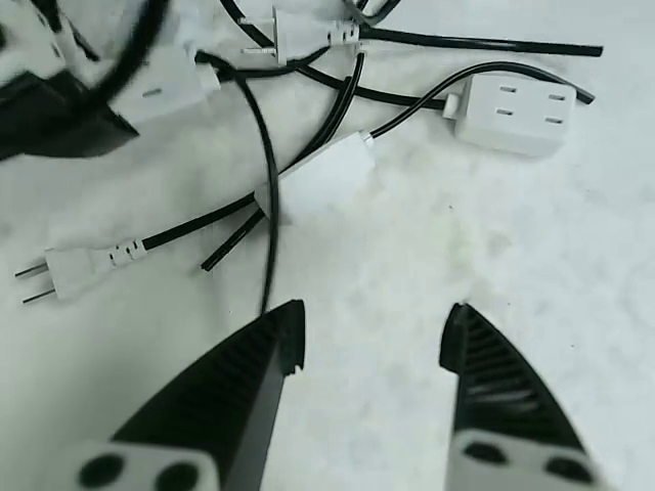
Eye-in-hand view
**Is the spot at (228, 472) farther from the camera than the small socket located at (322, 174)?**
No

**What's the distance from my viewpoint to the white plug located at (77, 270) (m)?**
Approximately 0.202 meters

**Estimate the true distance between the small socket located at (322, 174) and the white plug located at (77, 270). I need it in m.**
Approximately 0.115 meters

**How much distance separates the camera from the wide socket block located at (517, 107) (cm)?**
Approximately 20.7 centimeters

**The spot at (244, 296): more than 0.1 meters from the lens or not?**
Yes

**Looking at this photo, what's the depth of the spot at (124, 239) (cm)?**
Approximately 20.9 centimeters

